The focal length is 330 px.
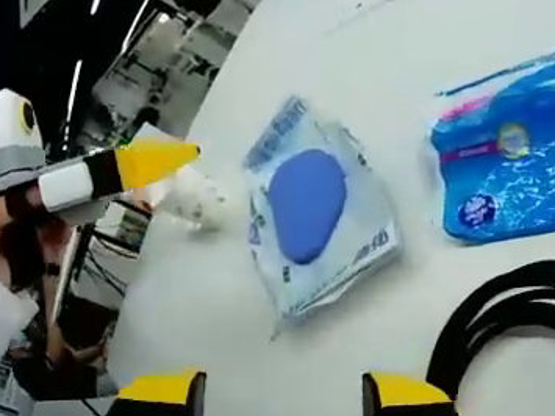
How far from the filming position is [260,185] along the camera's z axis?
0.328 meters

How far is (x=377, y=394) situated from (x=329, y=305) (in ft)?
0.408

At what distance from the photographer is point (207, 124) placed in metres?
0.661

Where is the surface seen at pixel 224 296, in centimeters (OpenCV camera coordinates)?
(-5.2, 8.6, 31.2)

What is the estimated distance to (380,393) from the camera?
0.272 feet

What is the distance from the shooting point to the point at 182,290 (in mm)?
397

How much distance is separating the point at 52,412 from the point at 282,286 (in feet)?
1.459

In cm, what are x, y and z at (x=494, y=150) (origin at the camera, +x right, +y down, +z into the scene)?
(11.6, -3.1, 14.7)

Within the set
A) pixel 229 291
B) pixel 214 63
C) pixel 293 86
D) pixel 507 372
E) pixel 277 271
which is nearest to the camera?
pixel 507 372

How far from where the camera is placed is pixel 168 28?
4415 mm

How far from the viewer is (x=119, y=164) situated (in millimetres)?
169

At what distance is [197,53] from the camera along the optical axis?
3.872 metres

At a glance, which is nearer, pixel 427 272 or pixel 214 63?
pixel 427 272

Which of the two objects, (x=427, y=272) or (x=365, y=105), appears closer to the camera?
(x=427, y=272)

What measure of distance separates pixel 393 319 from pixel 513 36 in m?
0.212

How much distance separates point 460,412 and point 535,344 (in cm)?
4.6

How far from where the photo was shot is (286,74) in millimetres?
443

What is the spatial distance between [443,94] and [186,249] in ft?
1.207

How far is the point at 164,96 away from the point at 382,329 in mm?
5476

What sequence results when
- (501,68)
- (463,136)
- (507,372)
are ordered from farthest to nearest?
(501,68)
(463,136)
(507,372)

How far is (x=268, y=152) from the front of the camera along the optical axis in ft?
1.090

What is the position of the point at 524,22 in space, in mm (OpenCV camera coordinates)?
(180, -137, 162)

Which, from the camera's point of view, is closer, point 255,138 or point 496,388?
point 496,388
